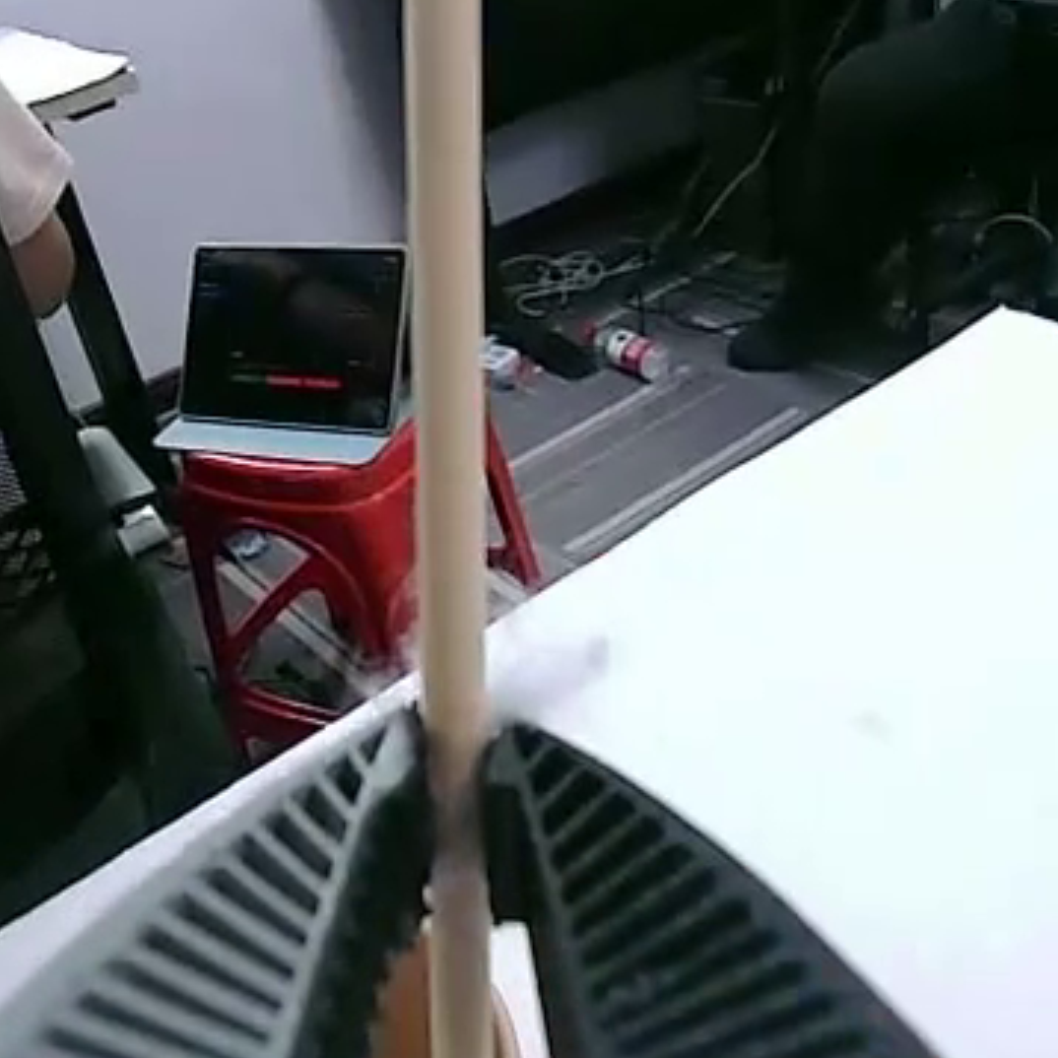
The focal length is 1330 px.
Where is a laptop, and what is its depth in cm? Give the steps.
Location: (294, 326)
Opposite edges: (277, 458), (286, 245)
Apparent span = sqrt((286 - 277)^2 + (458 - 245)^2) = 213 px
Physical span ≈ 21.7 cm
Depth = focal length * physical span / apparent span = 1330 * 21.7 / 213 = 135.5 cm
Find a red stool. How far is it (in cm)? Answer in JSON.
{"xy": [347, 518], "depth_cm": 130.3}
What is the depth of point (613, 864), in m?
0.11
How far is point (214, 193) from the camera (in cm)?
214.7
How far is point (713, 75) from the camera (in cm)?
246.4
